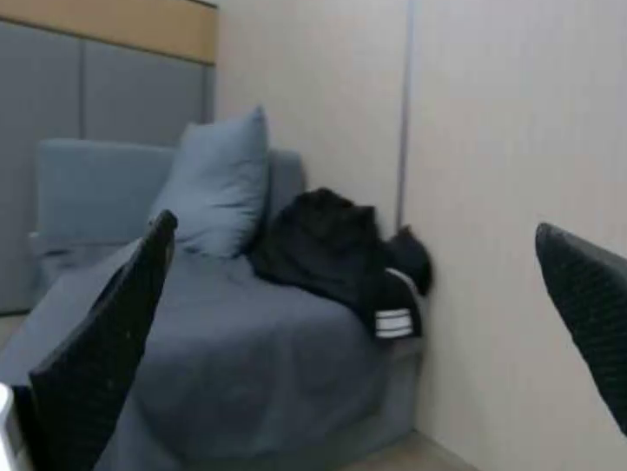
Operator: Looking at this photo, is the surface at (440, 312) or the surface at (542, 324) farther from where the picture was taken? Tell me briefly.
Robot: The surface at (440, 312).
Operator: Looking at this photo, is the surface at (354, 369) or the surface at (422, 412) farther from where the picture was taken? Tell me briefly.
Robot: The surface at (422, 412).
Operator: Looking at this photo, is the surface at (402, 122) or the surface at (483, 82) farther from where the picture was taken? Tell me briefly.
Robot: The surface at (402, 122).
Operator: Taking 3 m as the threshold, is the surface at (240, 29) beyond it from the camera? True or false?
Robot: False
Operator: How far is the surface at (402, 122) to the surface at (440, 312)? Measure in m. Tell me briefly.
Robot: Straight line: 0.38 m.
